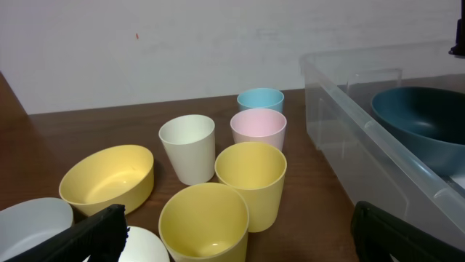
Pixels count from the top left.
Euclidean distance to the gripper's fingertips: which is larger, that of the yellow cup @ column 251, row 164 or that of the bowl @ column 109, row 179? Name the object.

the bowl

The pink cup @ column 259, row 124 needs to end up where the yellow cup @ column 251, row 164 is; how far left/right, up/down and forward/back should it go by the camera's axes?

0.6 inches to the left, 2.0 inches down, 2.4 inches back

